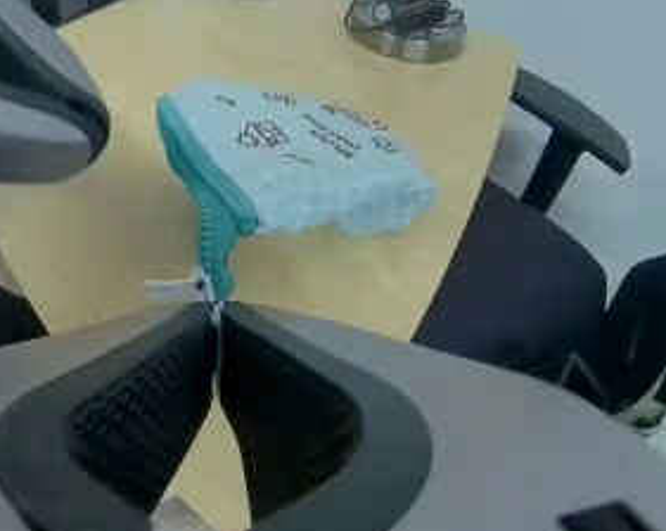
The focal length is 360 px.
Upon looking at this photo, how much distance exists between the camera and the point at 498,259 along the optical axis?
23.31 inches

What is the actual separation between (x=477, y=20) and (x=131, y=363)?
77.1 cm

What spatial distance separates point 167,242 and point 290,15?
0.390 m

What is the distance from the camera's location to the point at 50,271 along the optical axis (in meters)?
0.208

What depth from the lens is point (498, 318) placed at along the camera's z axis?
54.5 centimetres

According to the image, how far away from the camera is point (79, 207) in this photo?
234mm

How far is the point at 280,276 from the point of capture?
241mm

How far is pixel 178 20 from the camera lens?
0.390 metres

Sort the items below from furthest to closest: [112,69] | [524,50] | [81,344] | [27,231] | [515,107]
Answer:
[515,107], [524,50], [112,69], [27,231], [81,344]

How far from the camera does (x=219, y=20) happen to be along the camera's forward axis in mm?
399

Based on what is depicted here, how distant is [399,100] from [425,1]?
0.143 metres

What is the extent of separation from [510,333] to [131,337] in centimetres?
54.8

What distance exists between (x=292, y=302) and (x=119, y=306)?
0.361ft

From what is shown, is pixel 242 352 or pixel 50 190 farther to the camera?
pixel 50 190

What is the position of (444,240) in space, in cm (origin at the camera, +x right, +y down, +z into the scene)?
(8.1, -1.5, 27.3)

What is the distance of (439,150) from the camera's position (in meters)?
0.318

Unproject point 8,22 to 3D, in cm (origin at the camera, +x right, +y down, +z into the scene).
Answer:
(-11.9, -8.3, 7.4)

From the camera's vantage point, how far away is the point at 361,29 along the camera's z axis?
1.259 feet

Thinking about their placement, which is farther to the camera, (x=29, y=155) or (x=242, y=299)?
(x=242, y=299)

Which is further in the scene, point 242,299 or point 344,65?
point 344,65

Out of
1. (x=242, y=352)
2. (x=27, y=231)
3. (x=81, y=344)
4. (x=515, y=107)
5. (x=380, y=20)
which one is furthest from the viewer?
(x=515, y=107)

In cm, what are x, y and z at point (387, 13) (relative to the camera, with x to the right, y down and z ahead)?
(8.8, -30.4, 38.4)

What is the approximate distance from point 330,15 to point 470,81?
0.725 feet
